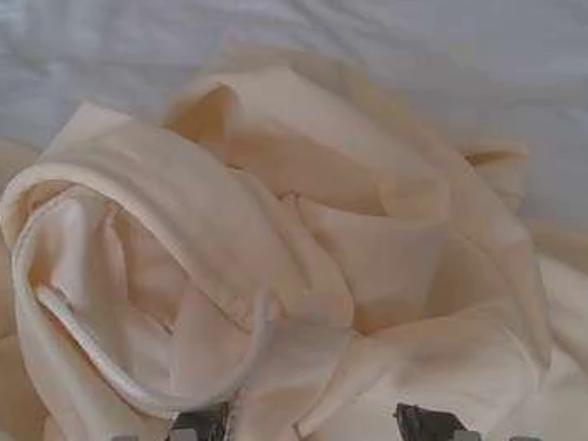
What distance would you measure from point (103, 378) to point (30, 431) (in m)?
0.04

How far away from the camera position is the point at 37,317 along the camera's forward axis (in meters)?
0.21

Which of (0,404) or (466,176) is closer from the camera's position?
(0,404)

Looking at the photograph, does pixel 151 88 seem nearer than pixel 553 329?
No

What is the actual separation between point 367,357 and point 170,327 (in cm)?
7.0

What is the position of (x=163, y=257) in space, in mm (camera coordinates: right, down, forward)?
(-45, 13, 223)

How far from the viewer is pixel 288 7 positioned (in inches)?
24.78

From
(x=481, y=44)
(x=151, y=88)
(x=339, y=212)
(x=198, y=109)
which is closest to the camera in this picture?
(x=339, y=212)

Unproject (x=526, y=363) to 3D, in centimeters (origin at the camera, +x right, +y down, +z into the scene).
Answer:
(8.7, 5.4, 24.4)

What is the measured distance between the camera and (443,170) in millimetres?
293

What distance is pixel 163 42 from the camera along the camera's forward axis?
570 millimetres

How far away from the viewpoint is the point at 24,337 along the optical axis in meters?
0.21

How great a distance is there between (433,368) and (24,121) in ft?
1.14

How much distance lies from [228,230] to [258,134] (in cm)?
7.8

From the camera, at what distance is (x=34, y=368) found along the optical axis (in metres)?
0.21

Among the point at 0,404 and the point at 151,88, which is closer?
the point at 0,404

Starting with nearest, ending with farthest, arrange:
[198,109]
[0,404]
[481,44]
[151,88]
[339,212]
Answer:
1. [0,404]
2. [339,212]
3. [198,109]
4. [151,88]
5. [481,44]

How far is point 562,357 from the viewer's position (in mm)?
281

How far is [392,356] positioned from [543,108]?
32.9cm

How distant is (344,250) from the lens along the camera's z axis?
0.25m

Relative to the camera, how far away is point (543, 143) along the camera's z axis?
1.490 ft

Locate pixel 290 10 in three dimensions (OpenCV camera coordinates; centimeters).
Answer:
(-0.4, -19.4, 62.7)

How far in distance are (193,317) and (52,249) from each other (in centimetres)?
5.1
